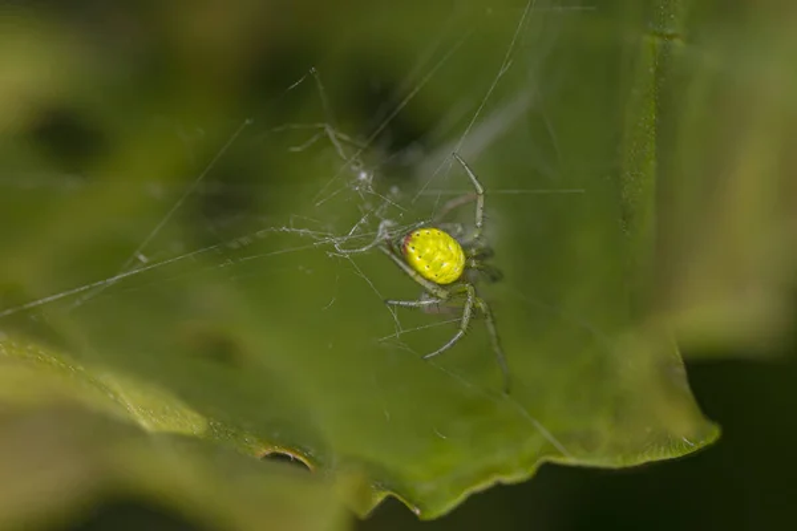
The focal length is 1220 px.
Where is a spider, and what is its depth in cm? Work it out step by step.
Location: (448, 267)
Edge pixels: (453, 155), (506, 392)
Span in pixels = √((506 − 453)² + (392 − 155)²) = 243 px
True span ≈ 1.6 cm
Depth = focal length × true span / span in pixels = 1220 × 1.6 / 243 = 8.0 cm
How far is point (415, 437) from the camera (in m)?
0.072
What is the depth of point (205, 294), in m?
0.074
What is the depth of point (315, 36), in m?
0.072
